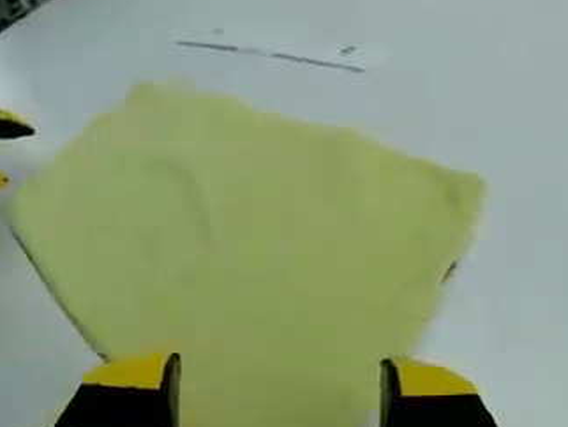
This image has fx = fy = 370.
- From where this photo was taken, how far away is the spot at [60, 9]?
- About 107.0 cm
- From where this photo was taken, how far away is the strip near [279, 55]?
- About 38.8 cm
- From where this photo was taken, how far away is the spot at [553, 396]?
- About 13.1 cm
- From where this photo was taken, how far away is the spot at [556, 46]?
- About 32.5 cm
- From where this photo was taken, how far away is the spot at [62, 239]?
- About 25.7 cm
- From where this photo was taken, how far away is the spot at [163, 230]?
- About 24.5 cm
